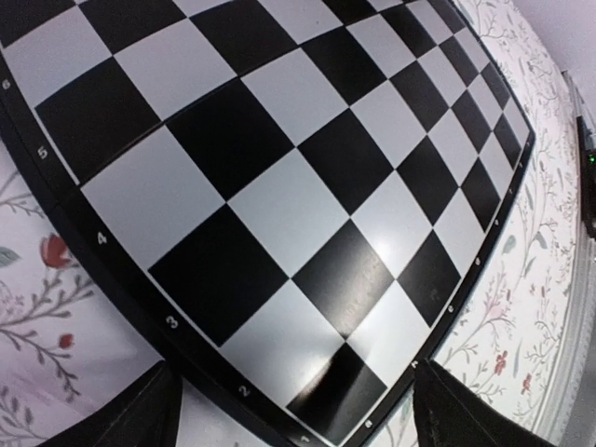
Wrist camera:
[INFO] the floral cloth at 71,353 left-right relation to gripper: Left.
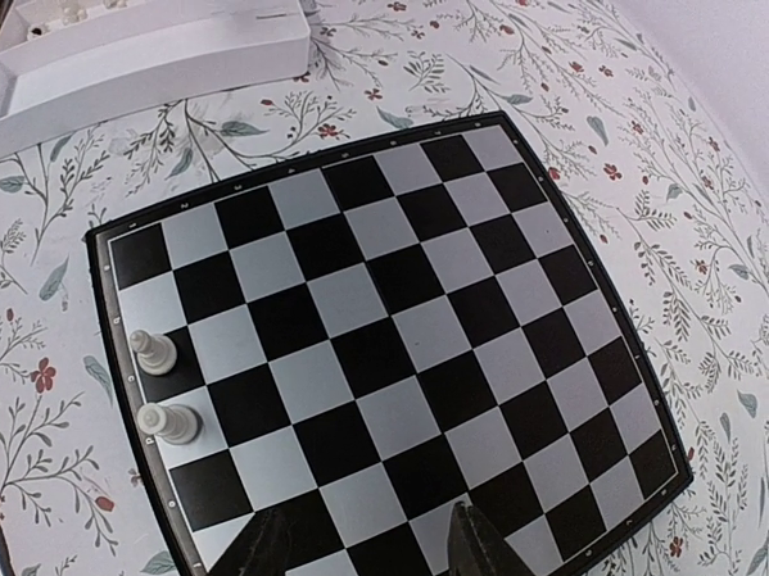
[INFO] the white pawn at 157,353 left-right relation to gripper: Left.
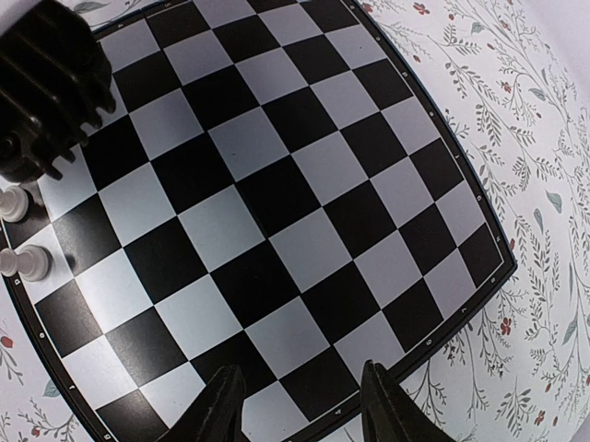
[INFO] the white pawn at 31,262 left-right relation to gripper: Left.
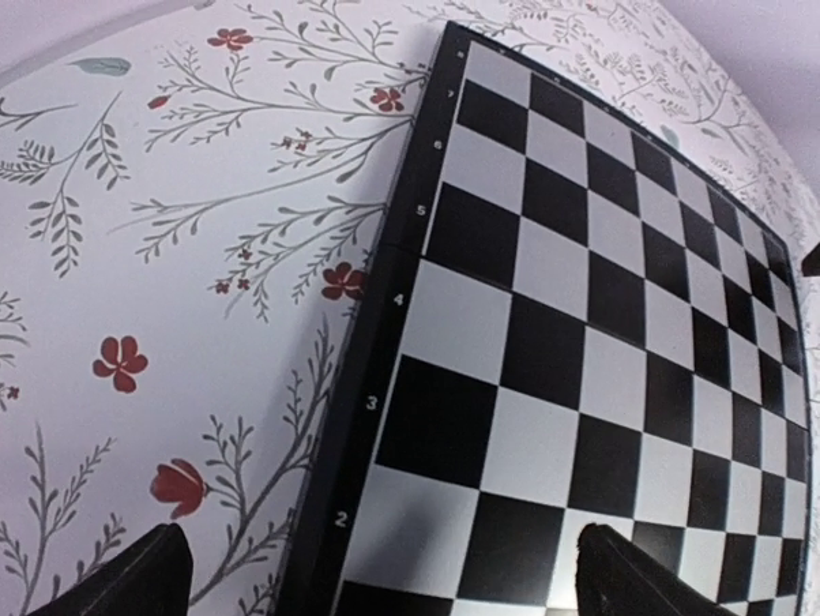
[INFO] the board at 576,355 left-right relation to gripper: Right.
